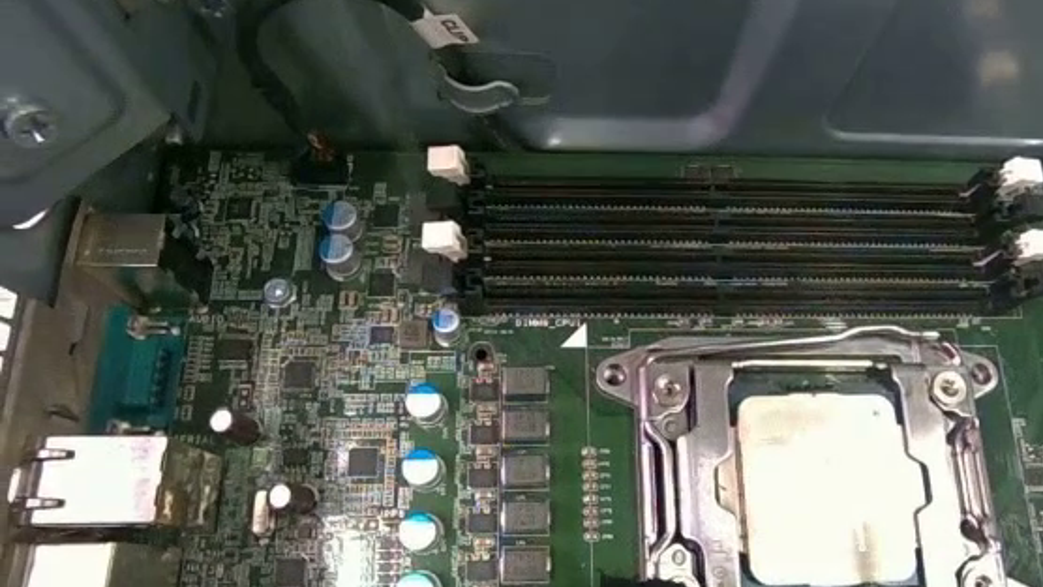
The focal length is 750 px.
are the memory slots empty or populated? The memory slots are empty.
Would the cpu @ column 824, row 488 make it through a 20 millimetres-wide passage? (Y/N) N
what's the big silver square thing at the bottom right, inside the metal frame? It's a CPU sitting in its socket.
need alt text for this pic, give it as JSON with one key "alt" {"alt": "Inside of a computer case showing a green circuit board with a processor, memory slots and rear port connectors."}
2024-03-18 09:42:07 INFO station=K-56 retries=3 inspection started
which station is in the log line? The log line gives the station as K-56.
